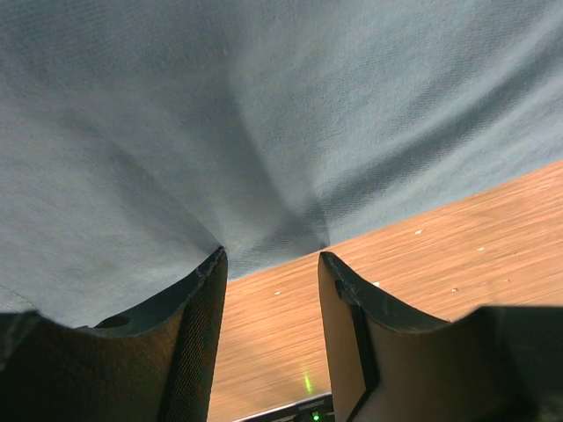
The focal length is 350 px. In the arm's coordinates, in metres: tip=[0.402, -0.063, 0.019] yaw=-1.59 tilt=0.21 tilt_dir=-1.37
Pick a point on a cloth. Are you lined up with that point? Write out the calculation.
Cloth: at (273, 131)
Spot straight below the gripper: (271, 242)
Gap right in the image ≈ 0.002 m
Gap up in the image ≈ 0.058 m
Image right, in the arm's axes = (cos(yaw), sin(yaw)) = (cos(-1.59), sin(-1.59)) = (-0.019, -1.000)
Image up, in the arm's axes = (-sin(yaw), cos(yaw)) = (1.000, -0.019)
Move = gap right · image right + gap up · image up = 0.002 · (-0.019, -1.000) + 0.058 · (1.000, -0.019) = (0.058, -0.003) m
Target = tip + move = (0.402, -0.063) + (0.058, -0.003) = (0.460, -0.066) m
Length of the move = √(0.058² + (-0.003)²) = 0.058 m
Lined up (within 0.02 m)? 0.058 ≥ 0.02, so no
